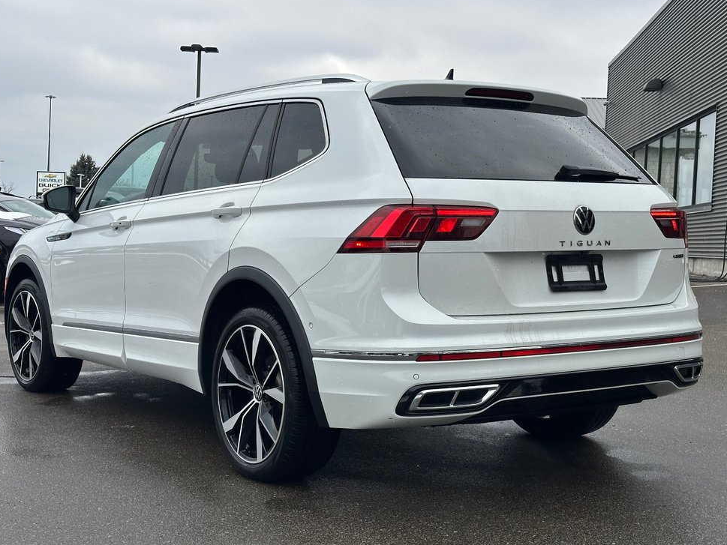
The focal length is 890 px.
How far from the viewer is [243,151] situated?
4415 millimetres

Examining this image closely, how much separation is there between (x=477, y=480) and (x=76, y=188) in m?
3.37

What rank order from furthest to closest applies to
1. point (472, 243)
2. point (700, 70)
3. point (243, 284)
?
1. point (700, 70)
2. point (243, 284)
3. point (472, 243)

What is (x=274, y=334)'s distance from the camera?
149 inches

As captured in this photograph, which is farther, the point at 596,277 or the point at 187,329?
the point at 187,329

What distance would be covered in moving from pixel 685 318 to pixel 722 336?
6522 millimetres

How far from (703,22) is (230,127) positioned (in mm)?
17650

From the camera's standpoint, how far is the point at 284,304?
3.68 m

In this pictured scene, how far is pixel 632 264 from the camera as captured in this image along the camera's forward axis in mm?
3843

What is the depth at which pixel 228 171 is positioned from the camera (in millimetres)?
4434

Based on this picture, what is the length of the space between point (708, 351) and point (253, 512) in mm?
6434

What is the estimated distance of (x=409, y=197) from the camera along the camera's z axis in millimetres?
3379

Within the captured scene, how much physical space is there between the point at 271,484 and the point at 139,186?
2.10 m

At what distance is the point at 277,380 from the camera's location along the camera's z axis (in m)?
3.86

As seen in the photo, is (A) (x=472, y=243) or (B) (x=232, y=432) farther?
(B) (x=232, y=432)

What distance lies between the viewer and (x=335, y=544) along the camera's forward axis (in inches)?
130

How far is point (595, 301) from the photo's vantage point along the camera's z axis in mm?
3698

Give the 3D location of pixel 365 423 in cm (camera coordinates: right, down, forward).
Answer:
(1, 58, 338)

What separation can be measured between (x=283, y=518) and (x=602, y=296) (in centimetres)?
161

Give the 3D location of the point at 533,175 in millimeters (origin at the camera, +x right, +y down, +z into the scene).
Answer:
(711, -407, 3700)

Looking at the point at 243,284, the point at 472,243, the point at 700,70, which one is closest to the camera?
the point at 472,243

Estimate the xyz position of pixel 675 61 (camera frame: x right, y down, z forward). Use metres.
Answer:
(7.54, -5.10, 21.42)

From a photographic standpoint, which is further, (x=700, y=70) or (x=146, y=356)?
(x=700, y=70)
